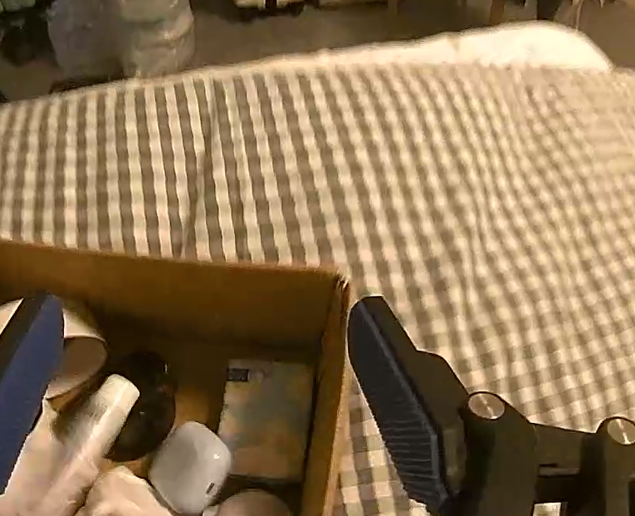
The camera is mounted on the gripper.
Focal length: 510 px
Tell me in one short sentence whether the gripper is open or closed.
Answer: The gripper is open, with its two jaws spread wide apart.
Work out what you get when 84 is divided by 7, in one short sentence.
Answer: 84 divided by 7 is 12.
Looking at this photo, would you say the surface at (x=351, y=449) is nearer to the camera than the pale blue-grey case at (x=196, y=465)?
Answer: No.
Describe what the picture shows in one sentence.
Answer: A gripper with dark jaws is held over a cardboard box of small items, including a white tube and a pale rounded case, which sits on a checked cloth.
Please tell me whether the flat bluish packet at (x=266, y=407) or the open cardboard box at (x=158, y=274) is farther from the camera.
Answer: The flat bluish packet.
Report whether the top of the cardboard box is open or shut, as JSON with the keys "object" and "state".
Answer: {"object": "cardboard box", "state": "open"}
